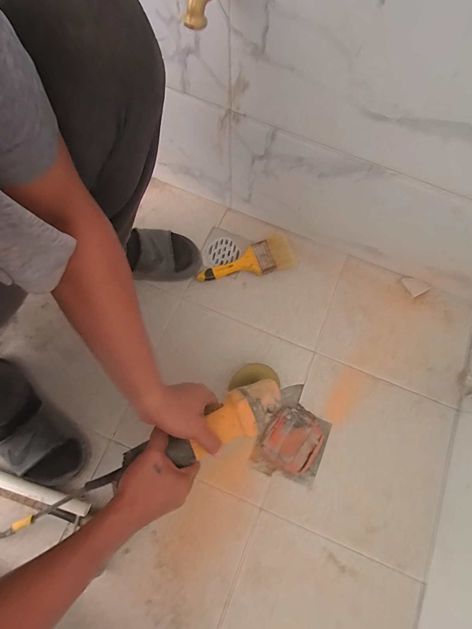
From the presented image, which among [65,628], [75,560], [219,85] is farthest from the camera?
[65,628]

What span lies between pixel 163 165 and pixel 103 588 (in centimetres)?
78.9

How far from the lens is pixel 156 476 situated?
1.294ft

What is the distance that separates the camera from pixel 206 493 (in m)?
0.555

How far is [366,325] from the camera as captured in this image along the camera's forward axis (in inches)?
24.89

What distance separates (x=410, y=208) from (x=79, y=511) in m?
0.729

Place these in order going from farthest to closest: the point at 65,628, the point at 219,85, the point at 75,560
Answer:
1. the point at 65,628
2. the point at 219,85
3. the point at 75,560

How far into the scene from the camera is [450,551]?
50.8 cm

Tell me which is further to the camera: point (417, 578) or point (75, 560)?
point (417, 578)

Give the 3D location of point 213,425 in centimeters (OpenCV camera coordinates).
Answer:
(-3.2, 16.1, 45.0)

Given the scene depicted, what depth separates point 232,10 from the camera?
0.325 metres

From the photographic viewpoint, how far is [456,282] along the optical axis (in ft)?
1.976

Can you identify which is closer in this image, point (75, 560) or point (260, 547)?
point (75, 560)

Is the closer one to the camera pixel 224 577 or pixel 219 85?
pixel 219 85

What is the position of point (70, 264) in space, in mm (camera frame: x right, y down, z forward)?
(-173, -53, 323)

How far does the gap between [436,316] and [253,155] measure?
0.500 metres

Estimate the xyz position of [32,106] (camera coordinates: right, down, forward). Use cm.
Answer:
(-15.5, -16.0, 23.2)

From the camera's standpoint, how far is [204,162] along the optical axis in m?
0.578

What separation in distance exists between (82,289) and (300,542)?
1.781 ft

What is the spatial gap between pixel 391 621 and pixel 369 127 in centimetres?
76.4

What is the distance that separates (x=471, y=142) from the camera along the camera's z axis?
1.128ft

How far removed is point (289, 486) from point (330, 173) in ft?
1.804

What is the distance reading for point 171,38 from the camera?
1.263ft
